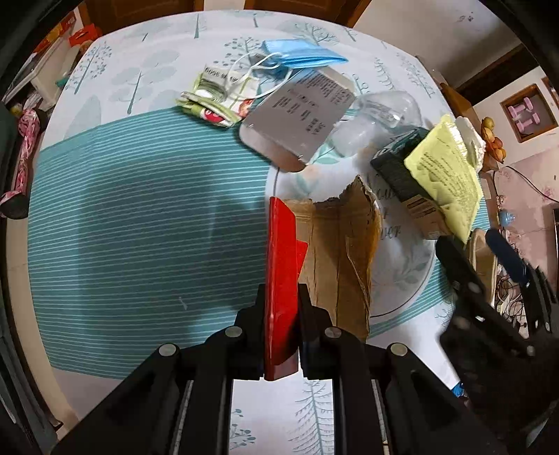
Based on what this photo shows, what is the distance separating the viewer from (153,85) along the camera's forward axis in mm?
145

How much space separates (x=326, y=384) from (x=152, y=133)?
10.04 inches

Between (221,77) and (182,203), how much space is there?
113mm

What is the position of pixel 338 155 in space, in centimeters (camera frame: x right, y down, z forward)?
(5.3, -7.2, 17.7)

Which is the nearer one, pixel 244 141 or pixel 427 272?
pixel 244 141

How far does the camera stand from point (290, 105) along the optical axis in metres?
0.15

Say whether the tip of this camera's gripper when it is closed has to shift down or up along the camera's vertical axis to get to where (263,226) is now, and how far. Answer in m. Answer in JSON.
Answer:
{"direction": "up", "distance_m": 0.042}

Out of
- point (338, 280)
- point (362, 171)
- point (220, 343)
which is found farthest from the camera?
point (362, 171)

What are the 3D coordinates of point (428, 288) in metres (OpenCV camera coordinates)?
(0.160, 0.056, 0.185)

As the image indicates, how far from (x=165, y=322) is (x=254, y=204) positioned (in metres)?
0.11

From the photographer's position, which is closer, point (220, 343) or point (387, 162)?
point (220, 343)

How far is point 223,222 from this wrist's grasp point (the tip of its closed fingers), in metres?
0.06

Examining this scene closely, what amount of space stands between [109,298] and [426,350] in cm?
31.0

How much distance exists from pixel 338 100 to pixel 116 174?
0.20 metres

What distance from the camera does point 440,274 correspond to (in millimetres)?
193

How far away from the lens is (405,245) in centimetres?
18.2

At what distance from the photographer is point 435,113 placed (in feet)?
0.80

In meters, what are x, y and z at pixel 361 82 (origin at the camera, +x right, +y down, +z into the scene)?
(0.104, -0.194, 0.205)

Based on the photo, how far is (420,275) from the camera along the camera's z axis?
0.603 feet

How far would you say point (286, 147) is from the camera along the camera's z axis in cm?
14.4

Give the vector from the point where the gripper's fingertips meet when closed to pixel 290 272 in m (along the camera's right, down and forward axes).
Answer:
(0.005, -0.020, -0.043)

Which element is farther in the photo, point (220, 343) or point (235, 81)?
point (235, 81)

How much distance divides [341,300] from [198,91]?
0.646ft

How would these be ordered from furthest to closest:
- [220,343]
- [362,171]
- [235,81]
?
[362,171]
[235,81]
[220,343]

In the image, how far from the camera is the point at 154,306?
128 mm

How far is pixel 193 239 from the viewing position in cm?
14.1

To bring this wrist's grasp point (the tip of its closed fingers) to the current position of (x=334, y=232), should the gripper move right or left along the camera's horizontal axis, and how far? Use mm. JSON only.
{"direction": "right", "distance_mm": 35}
